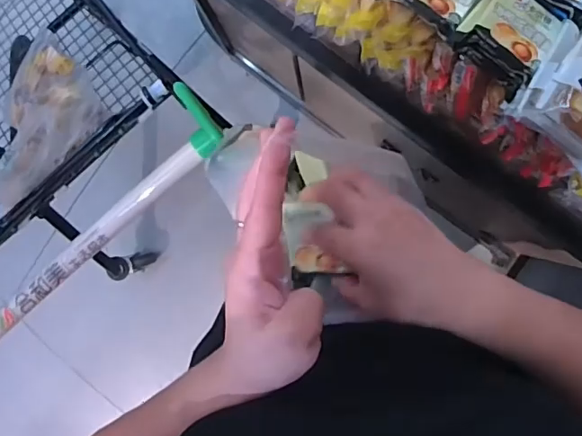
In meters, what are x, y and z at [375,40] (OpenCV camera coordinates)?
(0.085, -0.181, 0.538)

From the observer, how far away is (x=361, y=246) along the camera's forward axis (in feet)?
1.24

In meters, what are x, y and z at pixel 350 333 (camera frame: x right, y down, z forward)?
(0.061, 0.129, 0.600)

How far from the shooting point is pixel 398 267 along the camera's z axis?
369mm

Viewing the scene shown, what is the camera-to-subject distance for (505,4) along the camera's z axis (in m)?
0.43

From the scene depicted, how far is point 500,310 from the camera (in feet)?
1.17

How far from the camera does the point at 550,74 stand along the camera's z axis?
39.4 cm

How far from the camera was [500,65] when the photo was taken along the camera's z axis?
45.7 cm

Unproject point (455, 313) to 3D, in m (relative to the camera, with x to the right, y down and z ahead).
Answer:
(0.109, 0.068, 0.363)

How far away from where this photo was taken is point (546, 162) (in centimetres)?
52.0

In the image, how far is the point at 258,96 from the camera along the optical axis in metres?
1.44

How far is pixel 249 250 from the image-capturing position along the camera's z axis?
0.32m
